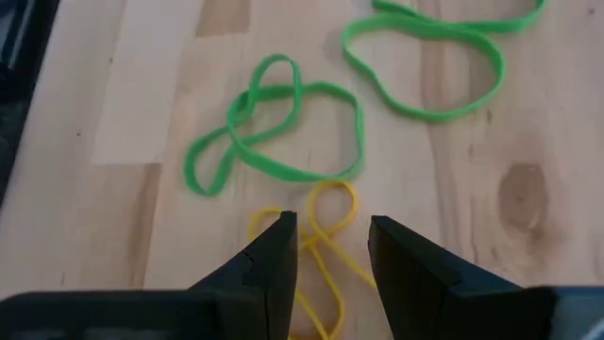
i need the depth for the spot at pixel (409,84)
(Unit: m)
0.130 m
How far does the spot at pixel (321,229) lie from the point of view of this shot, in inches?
4.8 in
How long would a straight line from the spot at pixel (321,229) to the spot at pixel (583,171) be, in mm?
97 mm
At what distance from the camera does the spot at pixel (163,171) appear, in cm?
14.4 cm
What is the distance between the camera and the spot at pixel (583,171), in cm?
10.9 cm
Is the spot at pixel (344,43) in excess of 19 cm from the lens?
No
